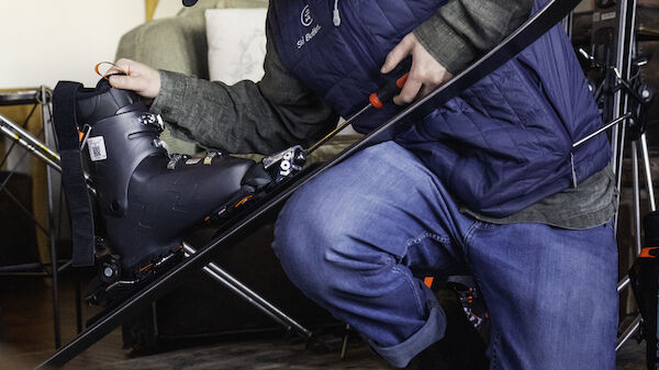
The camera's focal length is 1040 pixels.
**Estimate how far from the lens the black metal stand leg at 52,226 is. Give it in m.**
2.5 m

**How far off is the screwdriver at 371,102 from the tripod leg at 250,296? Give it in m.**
0.7 m

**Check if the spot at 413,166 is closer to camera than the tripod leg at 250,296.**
yes

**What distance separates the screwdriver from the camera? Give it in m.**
1.7 m

